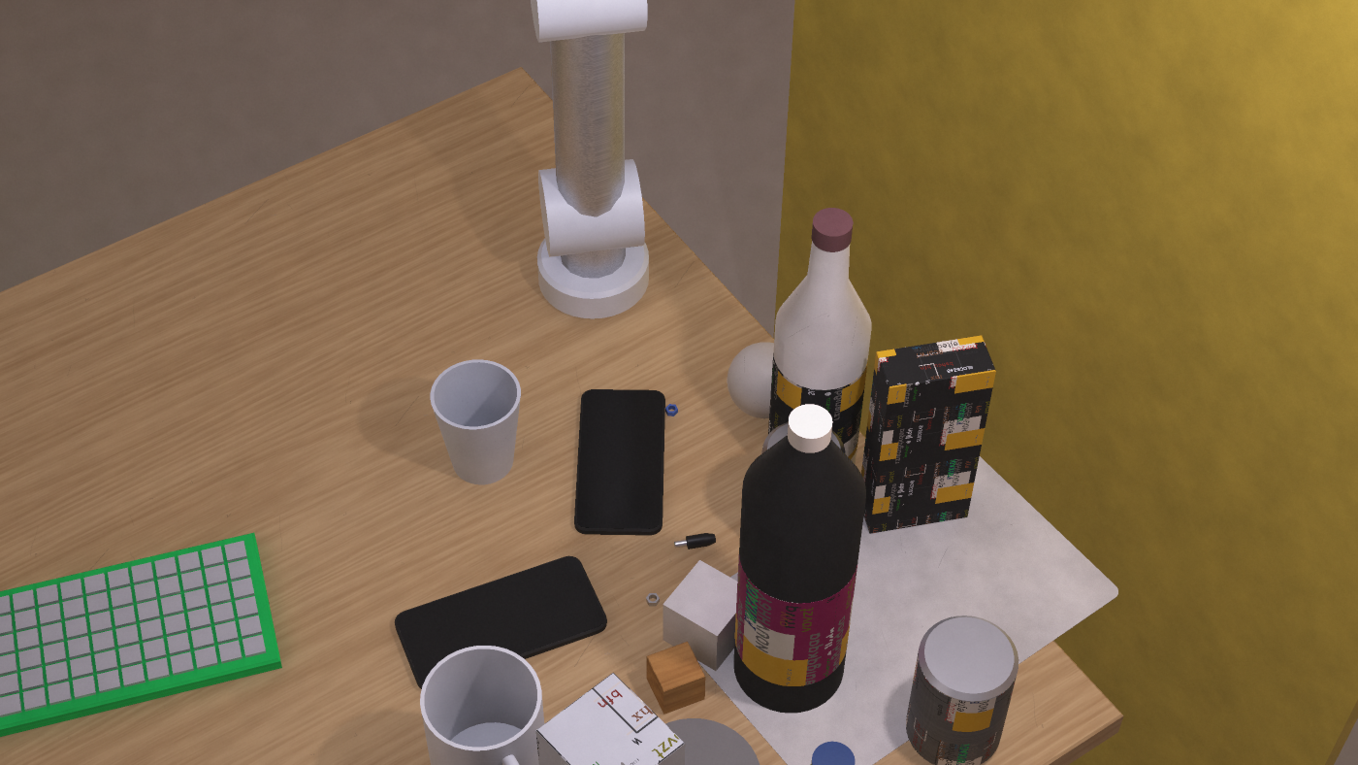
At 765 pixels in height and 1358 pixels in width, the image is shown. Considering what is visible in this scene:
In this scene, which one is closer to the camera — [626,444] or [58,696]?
[58,696]

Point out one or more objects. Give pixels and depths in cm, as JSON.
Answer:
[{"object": "phone", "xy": [620, 462], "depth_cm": 173.8}, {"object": "box", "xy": [925, 432], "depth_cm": 160.6}]

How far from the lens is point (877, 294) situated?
241.4 cm

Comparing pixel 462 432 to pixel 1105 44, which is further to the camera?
pixel 1105 44

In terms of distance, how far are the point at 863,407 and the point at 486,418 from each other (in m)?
0.924

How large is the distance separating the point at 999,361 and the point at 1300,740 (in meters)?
0.508

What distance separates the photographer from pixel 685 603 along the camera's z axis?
1594 mm

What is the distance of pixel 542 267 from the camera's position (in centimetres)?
184.7

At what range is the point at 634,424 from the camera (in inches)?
69.45

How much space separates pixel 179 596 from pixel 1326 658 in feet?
3.547

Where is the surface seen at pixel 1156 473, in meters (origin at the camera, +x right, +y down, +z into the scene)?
(0.487, 0.093, 2.070)

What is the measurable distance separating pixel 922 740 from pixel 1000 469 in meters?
0.840

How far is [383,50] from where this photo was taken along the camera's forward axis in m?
3.382

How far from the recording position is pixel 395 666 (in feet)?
5.302

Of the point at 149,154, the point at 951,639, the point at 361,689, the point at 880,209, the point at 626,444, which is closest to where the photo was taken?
the point at 951,639

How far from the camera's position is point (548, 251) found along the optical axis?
5.956ft

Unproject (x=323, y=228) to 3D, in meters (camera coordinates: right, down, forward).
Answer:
(-0.337, -0.146, 1.924)

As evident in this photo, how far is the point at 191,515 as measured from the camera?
1710 mm
